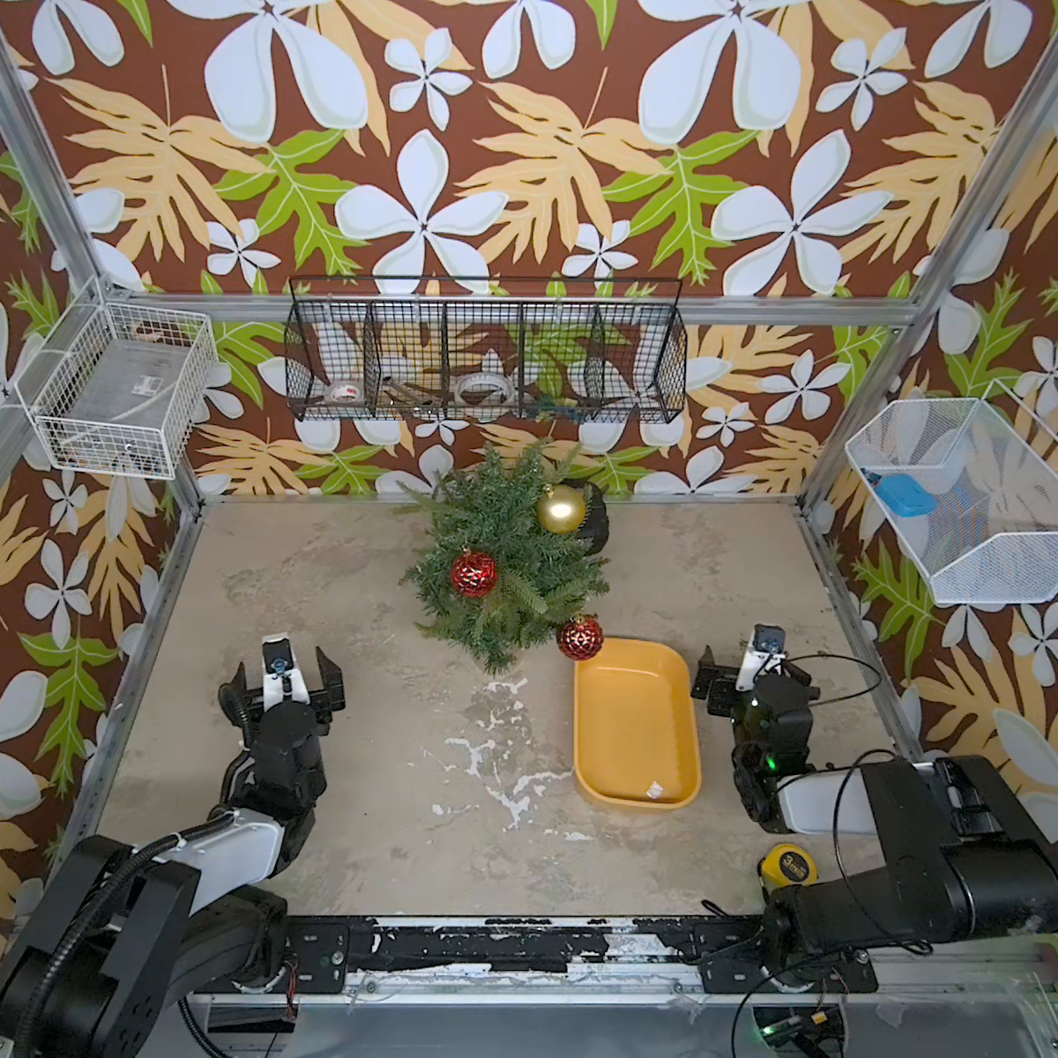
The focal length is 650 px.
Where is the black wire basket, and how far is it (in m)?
(614, 348), 0.991 m
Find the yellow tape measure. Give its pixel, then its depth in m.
(786, 863), 0.803 m
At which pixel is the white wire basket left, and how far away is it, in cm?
(118, 389), 87.0 cm
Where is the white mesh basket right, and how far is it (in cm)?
(1017, 512), 79.1 cm
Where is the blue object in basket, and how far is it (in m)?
(905, 495), 0.871 m
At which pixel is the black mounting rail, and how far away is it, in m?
(706, 951), 0.756 m
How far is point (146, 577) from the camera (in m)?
1.122
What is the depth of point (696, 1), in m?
0.694
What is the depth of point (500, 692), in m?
0.974
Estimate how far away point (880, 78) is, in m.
0.745
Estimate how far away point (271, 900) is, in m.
0.681
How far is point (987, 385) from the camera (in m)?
0.832
